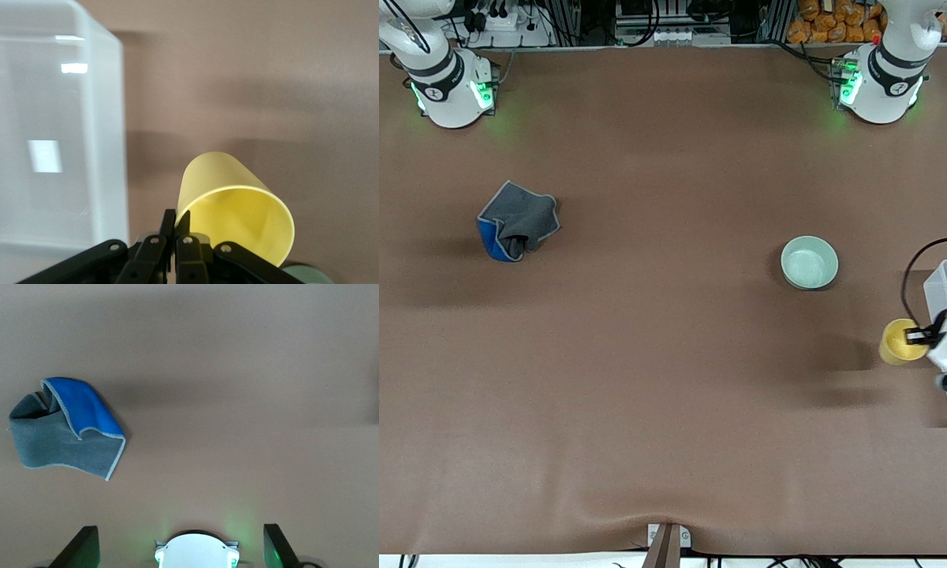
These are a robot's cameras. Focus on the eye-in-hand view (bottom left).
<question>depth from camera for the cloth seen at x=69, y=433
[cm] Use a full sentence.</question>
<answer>From where the picture was taken, the cloth seen at x=69, y=433 is about 45.5 centimetres away.</answer>
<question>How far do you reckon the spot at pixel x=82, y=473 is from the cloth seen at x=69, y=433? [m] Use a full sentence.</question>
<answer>The actual distance between the spot at pixel x=82, y=473 and the cloth seen at x=69, y=433 is close to 0.111 metres.</answer>
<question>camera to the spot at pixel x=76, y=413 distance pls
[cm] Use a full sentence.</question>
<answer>The distance from the camera to the spot at pixel x=76, y=413 is 42.5 centimetres.</answer>
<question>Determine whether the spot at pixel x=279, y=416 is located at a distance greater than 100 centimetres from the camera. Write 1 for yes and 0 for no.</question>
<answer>0</answer>
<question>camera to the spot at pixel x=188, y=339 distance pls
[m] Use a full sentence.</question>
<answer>The spot at pixel x=188, y=339 has a depth from the camera of 0.382 metres.</answer>
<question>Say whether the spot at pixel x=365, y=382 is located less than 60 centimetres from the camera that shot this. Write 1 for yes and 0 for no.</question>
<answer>1</answer>
